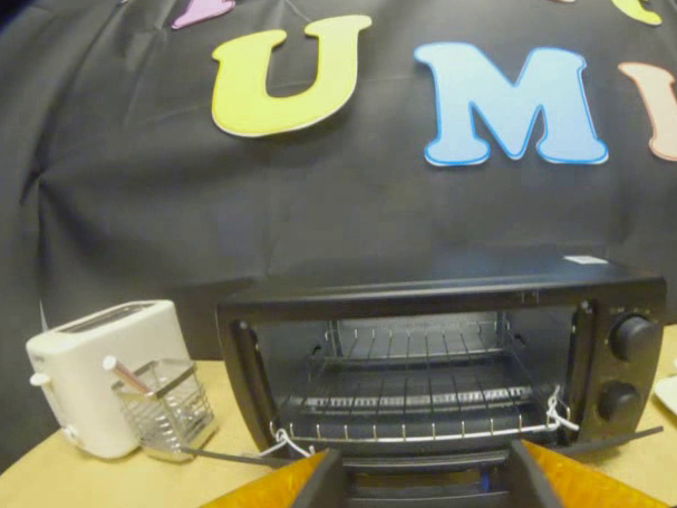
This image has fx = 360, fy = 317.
The distance from the camera to point (427, 146) comes out to 0.599 m.
The photo places point (533, 293) at a depth of 0.218 m.
Point (308, 406) is at a depth of 0.369 m.
The camera sees point (607, 160) at a depth of 0.536 m.
The 3D distance between point (457, 153) and point (308, 406) comes to 0.522 m.
The camera sees point (212, 475) at a depth of 0.303 m.
Seen from the camera, point (457, 153) lies at a depth of 0.593 m.
Taking depth into account, point (212, 475) and point (533, 293) are 0.381 m apart.
